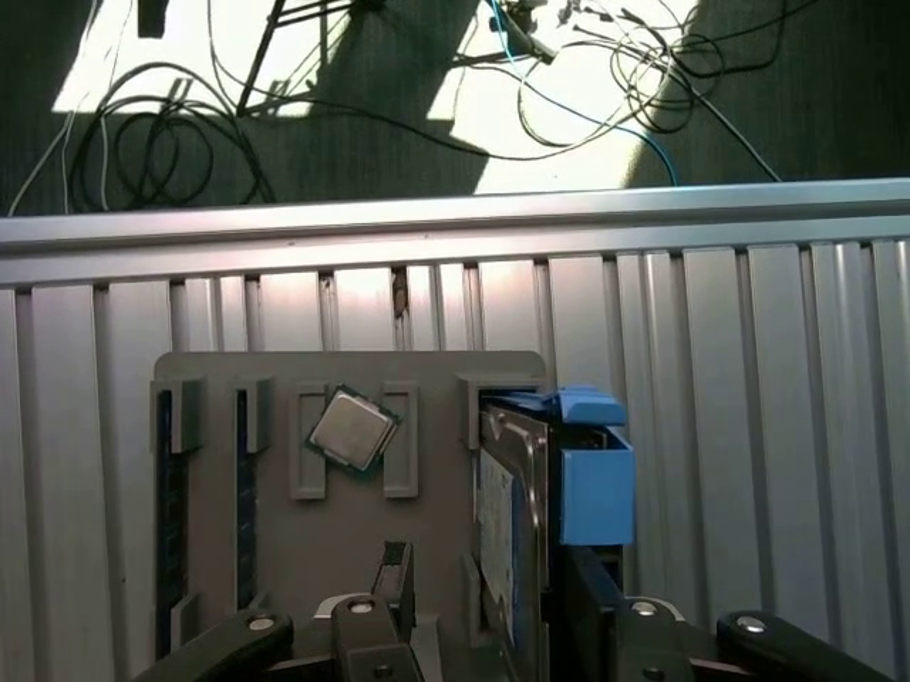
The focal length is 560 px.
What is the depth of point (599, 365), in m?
0.32
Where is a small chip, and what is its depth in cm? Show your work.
Location: (351, 432)
Opposite edges: (323, 414), (383, 449)
Size in pixels = sqrt((383 - 323)**2 + (449 - 414)**2) = 69 px
Physical size ~ 3.5 cm
Depth = focal length * physical size / size in pixels = 560 * 3.5 / 69 = 28.4 cm
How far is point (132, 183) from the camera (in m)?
1.12
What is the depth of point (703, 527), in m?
0.32
